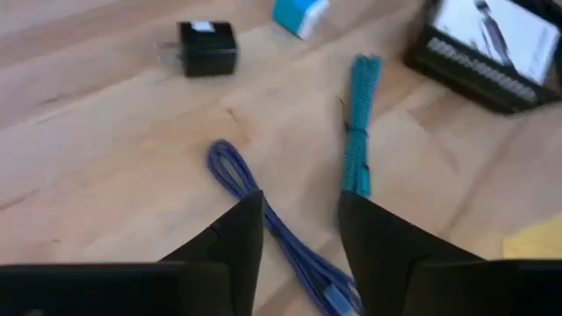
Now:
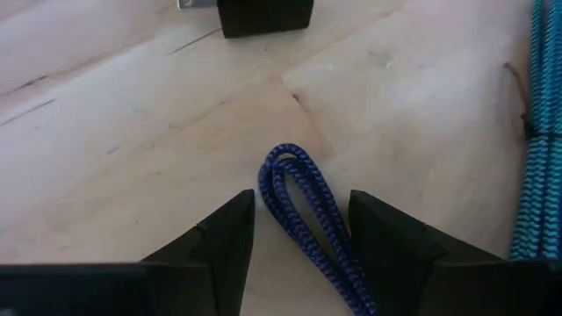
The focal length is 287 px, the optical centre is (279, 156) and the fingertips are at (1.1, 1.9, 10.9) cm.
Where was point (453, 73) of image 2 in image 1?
[313, 102]
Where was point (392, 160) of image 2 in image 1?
[282, 147]
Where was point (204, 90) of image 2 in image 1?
[173, 106]
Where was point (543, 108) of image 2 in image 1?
[352, 117]
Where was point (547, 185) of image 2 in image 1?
[355, 153]
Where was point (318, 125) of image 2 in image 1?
[242, 126]
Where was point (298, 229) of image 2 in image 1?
[231, 185]
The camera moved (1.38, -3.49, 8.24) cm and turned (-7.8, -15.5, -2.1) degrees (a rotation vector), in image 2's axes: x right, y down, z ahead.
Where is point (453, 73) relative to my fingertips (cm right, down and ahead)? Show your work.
Match in image 1: (313, 102)
Lens distortion: small
Without the rotation = (313, 102) rotated by (7.8, 15.5, 2.1) degrees = (403, 57)
Disparity in x = 403 - 453 = -50 px
Pixels from centre = 403 - 279 = 124 px
Depth = (focal length · move right - pixels from centre · move ahead) / disparity = (287 · 1.38 - 124 · 8.24) / (-50) = (396.06 - 1021.76) / (-50) = -625.7 / (-50) = 12.5 cm
Right of the camera = (x - centre x) · depth / focal length = (453 - 279) · 12.5 / 287 = 7.6 cm
Down from the camera = (y - centre y) · depth / focal length = (73 - 156) · 12.5 / 287 = -3.6 cm
Offset = (right, down, depth) - fingertips = (7.6, -3.6, 12.5) - (1.1, 1.9, 10.9) = (6.5, -5.5, 1.6) cm
Between the fingers? no
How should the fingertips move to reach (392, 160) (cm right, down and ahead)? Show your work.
Match in image 1: (282, 147)
Lens distortion: small
Without the rotation = (282, 147) rotated by (7.8, 15.5, 2.1) degrees = (364, 108)
Disparity in y = 108 - 160 = -52 px
Pixels from centre = 108 - 156 = -48 px
Depth = (focal length · move down - pixels from centre · move ahead) / disparity = (287 · (-3.49) - (-48) · 8.24) / (-52) = (-1001.63 - (-395.52)) / (-52) = -606.11 / (-52) = 11.7 cm
Right of the camera = (x - centre x) · depth / focal length = (392 - 279) · 11.7 / 287 = 4.6 cm
Down from the camera = (y - centre y) · depth / focal length = (160 - 156) · 11.7 / 287 = 0.2 cm
Offset = (right, down, depth) - fingertips = (4.6, 0.2, 11.7) - (1.1, 1.9, 10.9) = (3.5, -1.7, 0.8) cm
Between the fingers? maybe
